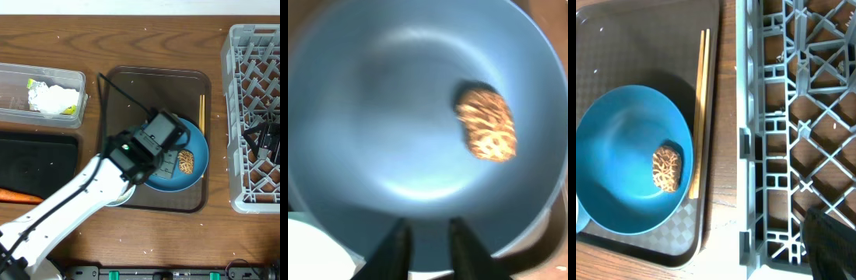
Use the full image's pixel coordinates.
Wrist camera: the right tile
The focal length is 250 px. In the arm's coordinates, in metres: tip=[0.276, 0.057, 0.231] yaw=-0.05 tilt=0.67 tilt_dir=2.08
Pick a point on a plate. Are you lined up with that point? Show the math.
Plate: at (620, 168)
Where the gripper would land if lowered straight down: (758, 194)
Gap right in the picture: about -0.224 m
Gap up in the picture: about 0.026 m
Picture right, in the arm's axes = (cos(yaw), sin(yaw)) = (cos(-0.05), sin(-0.05)) = (0.999, -0.050)
Picture up, in the arm's axes = (-sin(yaw), cos(yaw)) = (0.050, 0.999)
Move = gap right * picture right + gap up * picture up = -0.224 * (0.999, -0.050) + 0.026 * (0.050, 0.999) = (-0.222, 0.037) m
Goal = tip + move = (0.276, 0.057) + (-0.222, 0.037) = (0.054, 0.094) m
Distance to move = sqrt((-0.222)^2 + 0.037^2) = 0.225 m
Lined up (within 0.02 m)? 0.225 >= 0.02, so no
